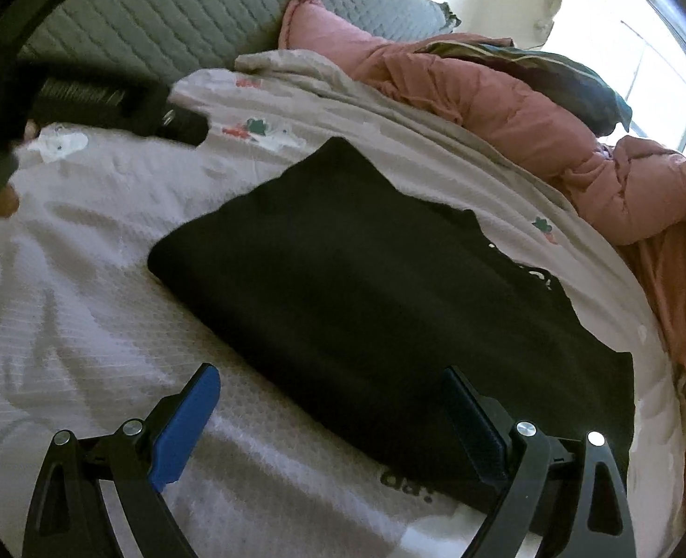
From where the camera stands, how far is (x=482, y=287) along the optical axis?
0.184 metres

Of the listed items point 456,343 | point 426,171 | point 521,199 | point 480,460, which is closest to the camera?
point 480,460

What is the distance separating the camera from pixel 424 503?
99mm

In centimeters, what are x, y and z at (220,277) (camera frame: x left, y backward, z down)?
(6.1, -13.3, -0.1)

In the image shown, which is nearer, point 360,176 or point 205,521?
point 205,521

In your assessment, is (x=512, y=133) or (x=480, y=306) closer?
(x=480, y=306)

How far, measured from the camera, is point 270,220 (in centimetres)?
17.2

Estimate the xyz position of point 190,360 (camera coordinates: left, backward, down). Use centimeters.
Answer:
(7.1, -11.6, 3.7)

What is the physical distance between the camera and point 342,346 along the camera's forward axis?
0.414 feet

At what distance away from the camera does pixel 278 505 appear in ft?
0.276

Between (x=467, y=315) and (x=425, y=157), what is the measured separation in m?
0.297

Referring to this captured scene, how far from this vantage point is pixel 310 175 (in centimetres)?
22.5

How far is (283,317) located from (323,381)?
35 mm

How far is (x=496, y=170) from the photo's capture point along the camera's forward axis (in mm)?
416

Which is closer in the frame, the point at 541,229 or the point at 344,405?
the point at 344,405

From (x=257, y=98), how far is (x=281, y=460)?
0.456 m

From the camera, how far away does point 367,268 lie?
6.22 inches

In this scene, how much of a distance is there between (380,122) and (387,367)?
0.424m

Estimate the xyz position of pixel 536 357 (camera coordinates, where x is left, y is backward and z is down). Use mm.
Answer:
(-128, -152, 50)

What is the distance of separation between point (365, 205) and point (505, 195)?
0.284 meters

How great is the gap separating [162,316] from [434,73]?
1.790ft

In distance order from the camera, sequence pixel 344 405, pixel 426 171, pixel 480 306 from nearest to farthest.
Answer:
pixel 344 405, pixel 480 306, pixel 426 171

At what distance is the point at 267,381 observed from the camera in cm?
12.1
